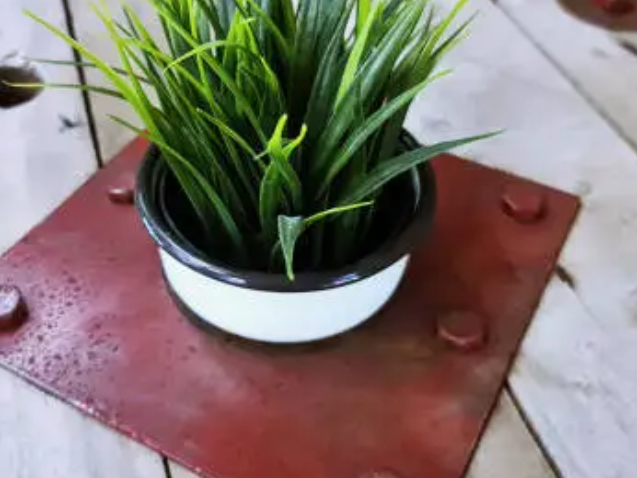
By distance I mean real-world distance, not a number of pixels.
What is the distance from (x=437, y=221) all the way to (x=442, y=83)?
17cm

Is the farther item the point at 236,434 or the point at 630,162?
the point at 630,162

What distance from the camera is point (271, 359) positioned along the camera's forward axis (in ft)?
1.77

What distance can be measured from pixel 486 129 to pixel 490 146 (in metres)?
0.02

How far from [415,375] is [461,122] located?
248 mm

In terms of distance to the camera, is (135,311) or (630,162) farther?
(630,162)

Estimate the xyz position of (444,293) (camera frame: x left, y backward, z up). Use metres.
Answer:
(-0.07, -0.58, -0.03)

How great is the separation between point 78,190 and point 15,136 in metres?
0.08

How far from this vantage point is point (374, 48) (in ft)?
1.59

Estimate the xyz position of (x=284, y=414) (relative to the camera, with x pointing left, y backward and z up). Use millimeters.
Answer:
(18, -515, -91)

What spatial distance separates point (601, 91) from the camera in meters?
0.75

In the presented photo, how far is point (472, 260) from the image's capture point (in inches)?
23.8

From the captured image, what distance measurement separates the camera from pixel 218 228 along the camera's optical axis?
0.52m

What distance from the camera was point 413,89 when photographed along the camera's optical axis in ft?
1.52

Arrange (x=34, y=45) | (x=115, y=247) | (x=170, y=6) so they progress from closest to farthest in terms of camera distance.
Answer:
(x=170, y=6) → (x=115, y=247) → (x=34, y=45)

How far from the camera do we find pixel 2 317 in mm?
548

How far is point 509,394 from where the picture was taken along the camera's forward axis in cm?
54

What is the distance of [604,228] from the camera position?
2.10ft

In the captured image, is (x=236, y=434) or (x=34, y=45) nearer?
(x=236, y=434)

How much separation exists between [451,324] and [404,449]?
86 mm

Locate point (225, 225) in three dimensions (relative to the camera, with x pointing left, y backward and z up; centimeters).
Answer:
(5, -51, 1)

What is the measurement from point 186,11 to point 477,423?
26 cm

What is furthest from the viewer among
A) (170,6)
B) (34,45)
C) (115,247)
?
(34,45)
